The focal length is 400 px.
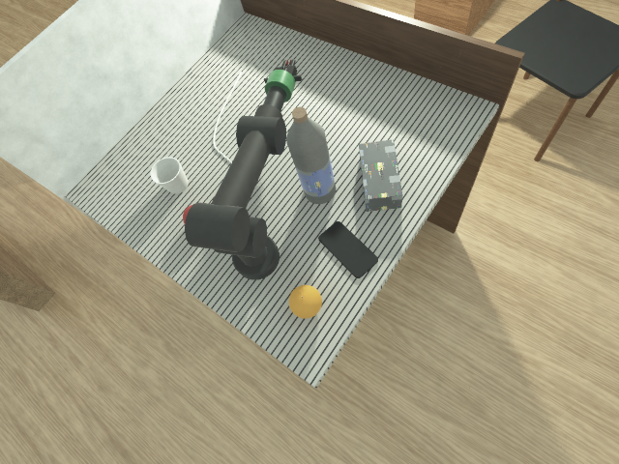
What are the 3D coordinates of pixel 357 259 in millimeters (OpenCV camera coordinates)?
(118, 68, 984)

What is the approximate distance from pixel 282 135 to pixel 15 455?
75.91 inches

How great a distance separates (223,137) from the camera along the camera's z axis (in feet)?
4.043

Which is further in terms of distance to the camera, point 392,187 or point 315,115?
point 315,115

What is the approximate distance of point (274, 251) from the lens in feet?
3.283

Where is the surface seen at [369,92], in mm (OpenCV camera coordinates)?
(184, -425, 1213)

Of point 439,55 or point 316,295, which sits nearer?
point 316,295

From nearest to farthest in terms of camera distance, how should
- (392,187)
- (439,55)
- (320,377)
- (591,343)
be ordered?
1. (320,377)
2. (392,187)
3. (439,55)
4. (591,343)

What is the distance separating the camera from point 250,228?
86.1cm

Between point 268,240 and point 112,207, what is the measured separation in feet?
1.708

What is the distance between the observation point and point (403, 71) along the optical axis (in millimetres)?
1227

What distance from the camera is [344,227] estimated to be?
1.026 m

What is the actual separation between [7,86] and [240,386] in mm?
1363

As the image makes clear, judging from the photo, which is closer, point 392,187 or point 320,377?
point 320,377

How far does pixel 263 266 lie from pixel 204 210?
0.267m

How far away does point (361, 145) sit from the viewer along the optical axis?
3.466ft

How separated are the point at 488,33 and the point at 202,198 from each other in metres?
2.138

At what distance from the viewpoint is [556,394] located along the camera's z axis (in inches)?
60.69

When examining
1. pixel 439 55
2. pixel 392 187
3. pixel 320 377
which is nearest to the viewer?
pixel 320 377

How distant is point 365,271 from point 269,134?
15.68 inches

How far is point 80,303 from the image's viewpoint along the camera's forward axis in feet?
6.744

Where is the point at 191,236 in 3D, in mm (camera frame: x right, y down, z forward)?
(-227, 8, 770)

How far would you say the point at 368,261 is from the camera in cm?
97.7
